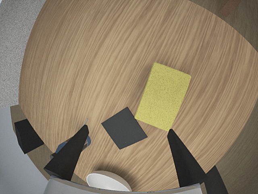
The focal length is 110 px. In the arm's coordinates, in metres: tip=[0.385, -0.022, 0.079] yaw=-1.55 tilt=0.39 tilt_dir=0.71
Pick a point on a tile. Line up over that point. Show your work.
Tile: at (124, 129)
Spot straight below the gripper: (140, 113)
Offset right in the picture: about -0.039 m
Offset up in the picture: about -0.050 m
Picture right, in the arm's axes = (cos(yaw), sin(yaw)) = (cos(-1.55), sin(-1.55)) = (0.021, -1.000)
Picture up, in the arm's axes = (-sin(yaw), cos(yaw)) = (1.000, 0.021)
Move = offset right * picture right + offset up * picture up = -0.039 * (0.021, -1.000) + (-0.050) * (1.000, 0.021) = (-0.051, 0.038) m
New position = tip + move = (0.385, -0.022) + (-0.051, 0.038) = (0.334, 0.016) m
Length of the move = sqrt((-0.051)^2 + 0.038^2) = 0.064 m
Already lined up (within 0.02 m)? 0.064 >= 0.02, so no
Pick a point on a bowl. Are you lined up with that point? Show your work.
Bowl: at (107, 181)
Spot straight below the gripper: (140, 113)
Offset right in the picture: about -0.095 m
Offset up in the picture: about -0.279 m
Picture right, in the arm's axes = (cos(yaw), sin(yaw)) = (cos(-1.55), sin(-1.55)) = (0.021, -1.000)
Picture up, in the arm's axes = (-sin(yaw), cos(yaw)) = (1.000, 0.021)
Move = offset right * picture right + offset up * picture up = -0.095 * (0.021, -1.000) + (-0.279) * (1.000, 0.021) = (-0.281, 0.089) m
New position = tip + move = (0.385, -0.022) + (-0.281, 0.089) = (0.104, 0.067) m
Length of the move = sqrt((-0.281)^2 + 0.089^2) = 0.295 m
Lined up (within 0.02 m)? 0.295 >= 0.02, so no
